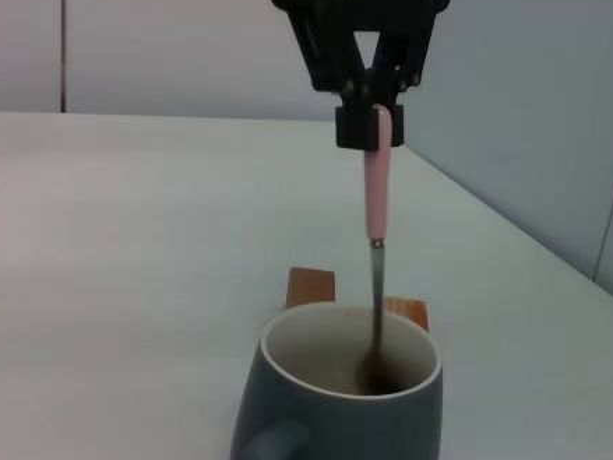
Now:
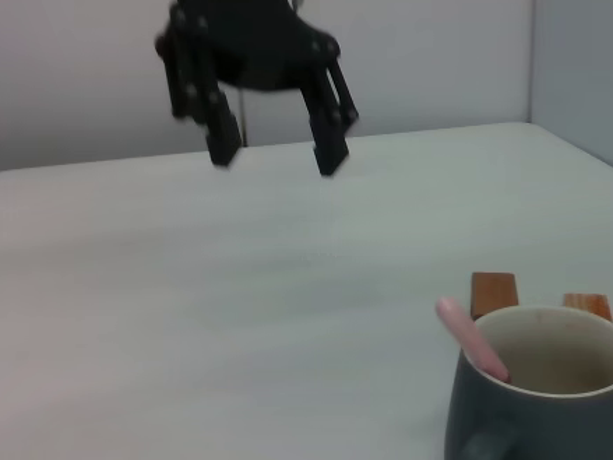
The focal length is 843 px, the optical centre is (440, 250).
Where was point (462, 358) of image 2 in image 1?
[259, 351]
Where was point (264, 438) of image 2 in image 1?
[30, 426]
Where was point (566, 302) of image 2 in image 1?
[384, 305]
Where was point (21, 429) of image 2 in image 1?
out of view
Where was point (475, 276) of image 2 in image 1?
[293, 271]
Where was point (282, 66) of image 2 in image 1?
moved
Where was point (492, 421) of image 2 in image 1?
[281, 420]
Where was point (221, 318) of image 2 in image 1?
[0, 291]
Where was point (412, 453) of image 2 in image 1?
[198, 451]
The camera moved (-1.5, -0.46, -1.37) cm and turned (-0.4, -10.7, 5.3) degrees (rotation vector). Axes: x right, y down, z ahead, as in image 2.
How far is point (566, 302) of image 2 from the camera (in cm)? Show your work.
In image 1: (384, 305)
Lens distortion: small
With the camera's turn undone = (384, 305) rotated by (0.4, 10.7, -5.3) degrees = (547, 297)
Shift in x = 547 - 566 = -19 px
Pixels from centre = 547 - 440 = 107 px
Depth = (focal length * move right - pixels from centre * move ahead) / shift = (843 * (-1.5) - 107 * (-1.37)) / (-19) = (-1264.5 - (-146.59)) / (-19) = -1117.91 / (-19) = 58.8 cm
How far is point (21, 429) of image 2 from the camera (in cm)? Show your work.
In image 1: out of view, so can't triangulate
Depth by eye: about 45.8 cm
